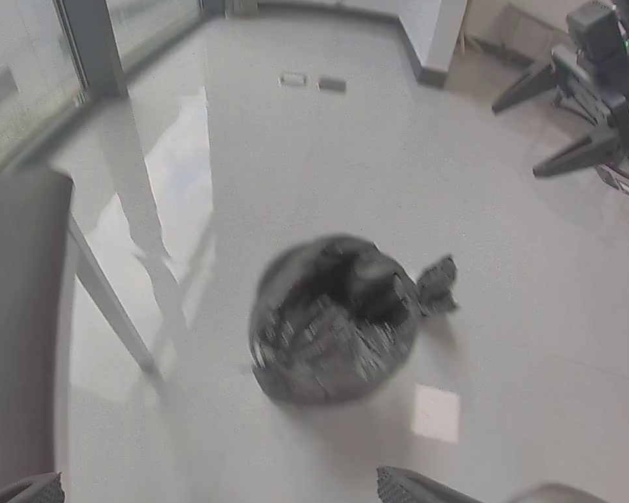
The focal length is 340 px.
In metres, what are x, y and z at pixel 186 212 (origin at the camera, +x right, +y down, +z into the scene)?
(-0.329, -0.108, 0.854)

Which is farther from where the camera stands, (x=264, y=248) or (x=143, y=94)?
(x=143, y=94)

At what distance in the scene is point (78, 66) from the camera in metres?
1.10

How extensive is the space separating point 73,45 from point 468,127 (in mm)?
1631

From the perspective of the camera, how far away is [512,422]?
65.4 centimetres

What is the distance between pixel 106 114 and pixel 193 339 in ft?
3.61

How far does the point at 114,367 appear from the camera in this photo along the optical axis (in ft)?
1.81

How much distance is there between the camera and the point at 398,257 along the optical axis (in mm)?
890

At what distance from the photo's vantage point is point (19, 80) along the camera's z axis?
2.710 feet

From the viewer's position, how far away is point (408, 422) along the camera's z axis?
61.1cm

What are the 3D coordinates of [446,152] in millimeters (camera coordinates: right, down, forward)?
(488, -362, 1269)

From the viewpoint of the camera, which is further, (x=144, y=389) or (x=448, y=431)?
(x=448, y=431)

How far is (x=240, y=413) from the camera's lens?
553mm

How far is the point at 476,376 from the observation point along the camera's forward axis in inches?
27.81

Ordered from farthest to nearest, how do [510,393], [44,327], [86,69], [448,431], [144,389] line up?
[86,69] > [510,393] > [448,431] > [144,389] > [44,327]

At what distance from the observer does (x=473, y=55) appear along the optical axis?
240.0 centimetres

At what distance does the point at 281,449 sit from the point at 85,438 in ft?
1.18

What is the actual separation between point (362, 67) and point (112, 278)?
1637 mm

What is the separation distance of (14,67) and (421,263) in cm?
139.5

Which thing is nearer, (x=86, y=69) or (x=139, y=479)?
(x=139, y=479)

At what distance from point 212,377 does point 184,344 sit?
0.09 m

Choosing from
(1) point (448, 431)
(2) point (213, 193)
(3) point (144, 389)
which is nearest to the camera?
(3) point (144, 389)

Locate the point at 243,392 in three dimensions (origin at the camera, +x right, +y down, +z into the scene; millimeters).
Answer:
(-121, 256, 579)
